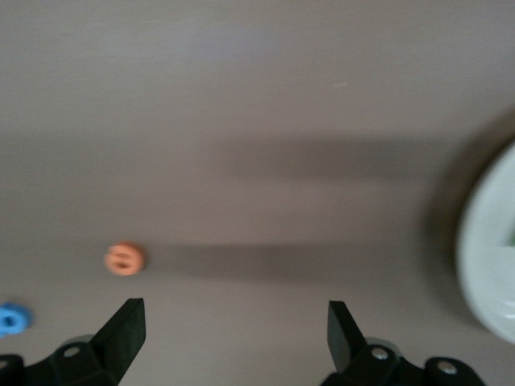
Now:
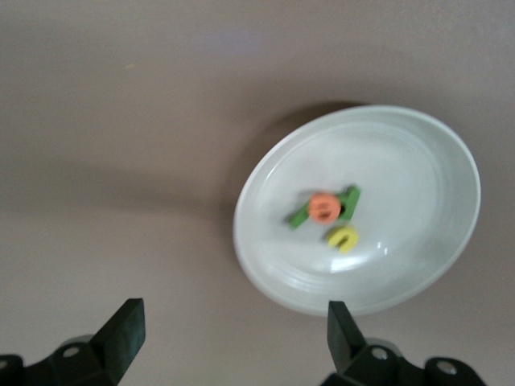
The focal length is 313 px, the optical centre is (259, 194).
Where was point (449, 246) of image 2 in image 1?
out of view
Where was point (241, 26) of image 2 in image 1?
[461, 24]
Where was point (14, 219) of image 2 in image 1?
[196, 269]
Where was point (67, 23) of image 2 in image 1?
[280, 50]
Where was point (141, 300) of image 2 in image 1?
on the gripper
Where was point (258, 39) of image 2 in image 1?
[479, 34]
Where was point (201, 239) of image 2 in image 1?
[399, 271]
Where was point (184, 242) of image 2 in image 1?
[379, 277]
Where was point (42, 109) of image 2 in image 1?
[243, 142]
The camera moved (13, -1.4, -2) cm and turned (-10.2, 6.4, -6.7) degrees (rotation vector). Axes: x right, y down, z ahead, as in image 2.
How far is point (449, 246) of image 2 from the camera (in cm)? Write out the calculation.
Match in image 1: out of view, so can't triangulate
Estimated depth ~ 27.3 cm
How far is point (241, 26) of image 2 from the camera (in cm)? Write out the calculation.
Match in image 1: (461, 24)
Lens distortion: small
Without the rotation = (461, 24) rotated by (10.2, -6.4, 6.7) degrees = (455, -16)
Shift in x = 455 - 241 = 214 px
Pixels from centre = 455 - 259 = 196 px
Depth = (focal length * move right - pixels from centre * move ahead) / shift = (313 * 13 - 196 * (-2)) / 214 = (4069 - (-392)) / 214 = 4461 / 214 = 20.8 cm
